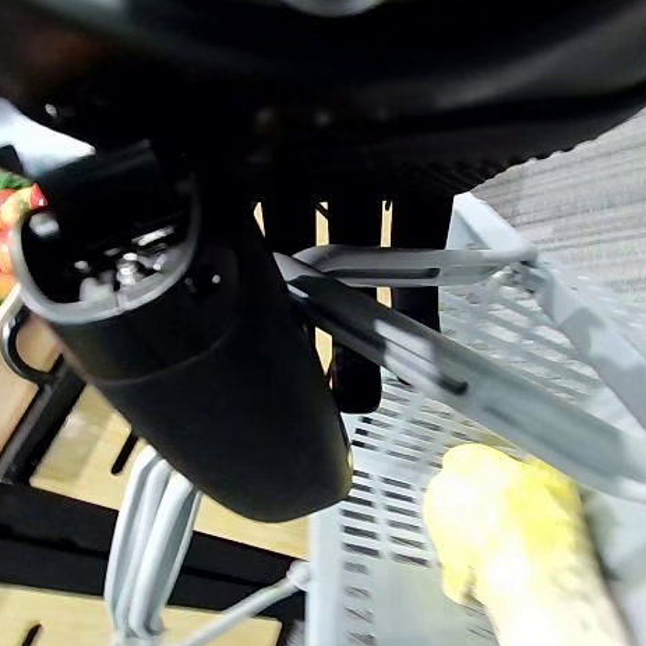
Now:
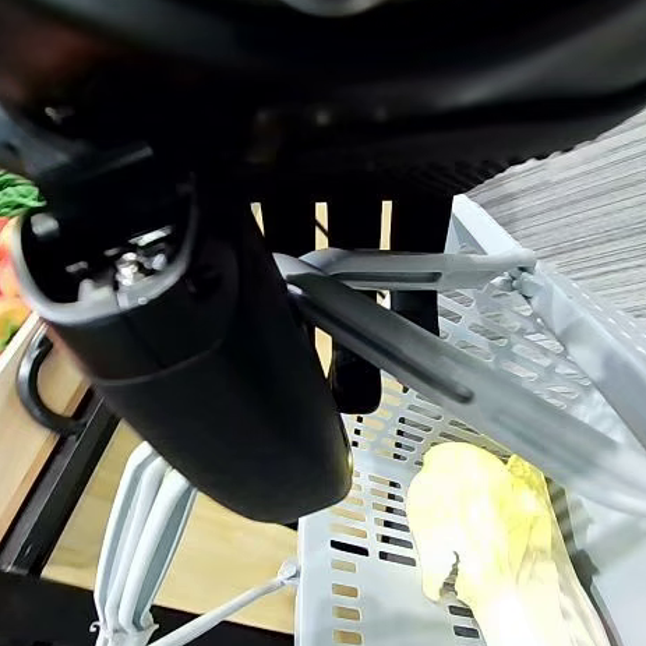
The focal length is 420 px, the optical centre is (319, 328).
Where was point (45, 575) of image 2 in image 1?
[35, 484]
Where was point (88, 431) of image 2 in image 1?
[63, 385]
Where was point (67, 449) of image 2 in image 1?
[45, 396]
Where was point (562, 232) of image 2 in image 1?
[565, 193]
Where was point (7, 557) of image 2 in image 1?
[1, 471]
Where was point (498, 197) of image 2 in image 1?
hidden
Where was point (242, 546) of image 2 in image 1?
hidden
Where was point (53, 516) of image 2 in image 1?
[36, 445]
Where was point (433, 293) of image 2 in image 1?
on the gripper
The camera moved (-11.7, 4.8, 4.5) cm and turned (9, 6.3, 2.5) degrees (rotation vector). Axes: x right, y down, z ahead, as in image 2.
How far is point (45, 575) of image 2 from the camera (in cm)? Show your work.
Match in image 1: (35, 484)
Lens distortion: small
With the camera's turn undone = (35, 484) rotated by (-9, -6.3, -2.5) degrees = (-56, 600)
Parallax in x = -56 − 45 = -101 px
Pixels from centre = -56 − 319 = -375 px
Depth = (focal length × move right − pixels from centre × move ahead) / parallax = (420 × (-11.7) − (-375) × 4.5) / (-101) = (-4914 − (-1687.5)) / (-101) = -3226.5 / (-101) = 31.9 cm
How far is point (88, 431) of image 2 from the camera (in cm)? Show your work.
Match in image 1: (63, 385)
Lens distortion: small
With the camera's turn undone = (63, 385) rotated by (-9, -6.3, -2.5) degrees = (-12, 476)
Parallax in x = -12 − 88 = -100 px
Pixels from centre = -12 − 319 = -331 px
Depth = (focal length × move right − pixels from centre × move ahead) / parallax = (420 × (-11.7) − (-331) × 4.5) / (-100) = (-4914 − (-1489.5)) / (-100) = -3424.5 / (-100) = 34.2 cm
